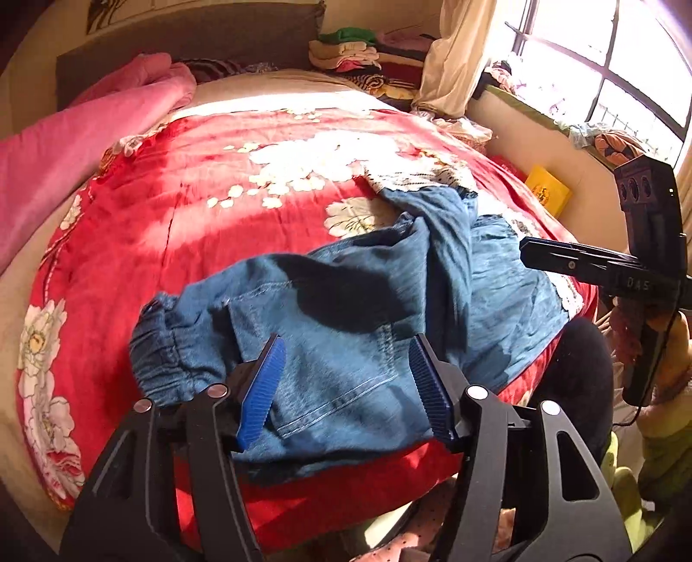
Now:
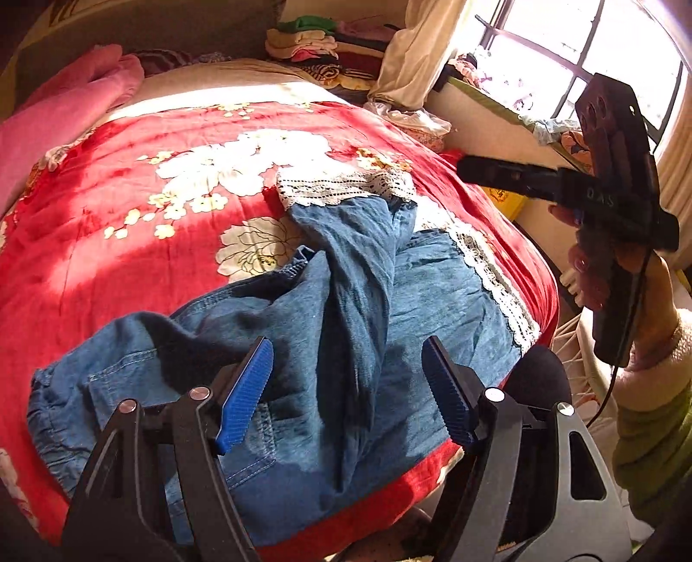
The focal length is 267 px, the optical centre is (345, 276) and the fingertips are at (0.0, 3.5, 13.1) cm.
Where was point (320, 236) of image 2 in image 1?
[414, 208]
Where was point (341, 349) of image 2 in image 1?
[442, 287]
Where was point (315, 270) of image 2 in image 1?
[418, 229]
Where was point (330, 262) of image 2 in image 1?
[428, 224]
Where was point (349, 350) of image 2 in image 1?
[448, 287]
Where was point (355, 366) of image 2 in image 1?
[454, 299]
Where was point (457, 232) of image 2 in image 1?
[511, 218]
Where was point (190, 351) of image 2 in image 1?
[327, 282]
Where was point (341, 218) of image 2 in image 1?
[423, 199]
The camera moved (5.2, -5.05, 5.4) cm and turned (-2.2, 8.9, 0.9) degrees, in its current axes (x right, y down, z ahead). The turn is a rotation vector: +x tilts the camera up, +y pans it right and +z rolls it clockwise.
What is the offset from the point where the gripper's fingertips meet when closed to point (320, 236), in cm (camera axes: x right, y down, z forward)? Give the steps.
In image 1: (414, 208)
Lens distortion: too large to triangulate
Depth by eye ≈ 22.3 cm
Right of the camera = (x - centre x) * depth / focal length = (320 - 345) * 22.3 / 267 = -2.1 cm
Down from the camera = (y - centre y) * depth / focal length = (236 - 276) * 22.3 / 267 = -3.3 cm
Offset = (right, down, depth) - fingertips = (-2.1, -3.3, 22.3) - (0.0, 3.5, 13.1) = (-2.1, -6.8, 9.2) cm
Between the fingers? no
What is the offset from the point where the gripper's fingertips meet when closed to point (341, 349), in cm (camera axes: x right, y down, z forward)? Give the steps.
In image 1: (442, 287)
Lens distortion: small
Corrected for the turn = (442, 287) rotated by (2.2, -8.9, -0.9) degrees = (397, 275)
Shift in y = 275 - 349 = -74 px
Pixels from centre = 275 - 276 = -1 px
Depth = (focal length * move down - pixels from centre * move ahead) / shift = (267 * (-5.05) - (-1) * 5.4) / (-74) = (-1348.35 - (-5.4)) / (-74) = -1342.95 / (-74) = 18.1 cm
Right of the camera ≈ -0.3 cm
Down from the camera ≈ 5.1 cm
Offset = (right, down, depth) - fingertips = (-0.3, 5.1, 18.1) - (0.0, 3.5, 13.1) = (-0.3, 1.6, 5.0) cm
Between the fingers? no
